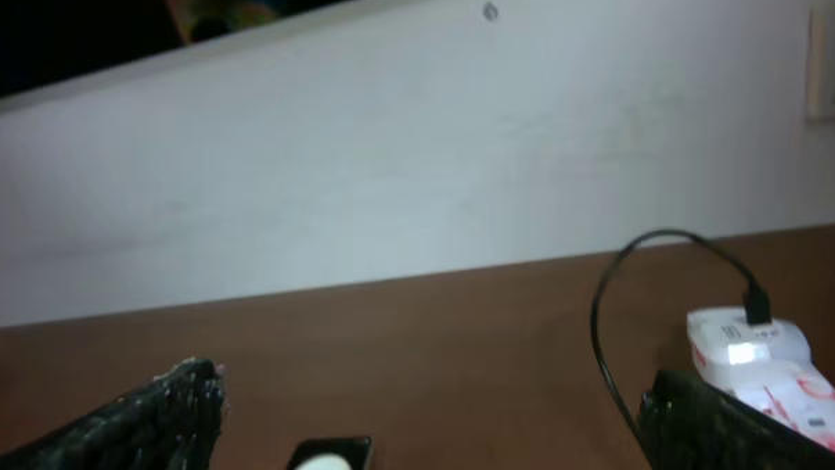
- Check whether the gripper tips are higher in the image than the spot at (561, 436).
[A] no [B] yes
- [B] yes
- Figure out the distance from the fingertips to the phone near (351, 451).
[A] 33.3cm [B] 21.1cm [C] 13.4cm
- [A] 33.3cm
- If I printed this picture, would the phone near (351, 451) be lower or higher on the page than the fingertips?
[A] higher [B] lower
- [B] lower
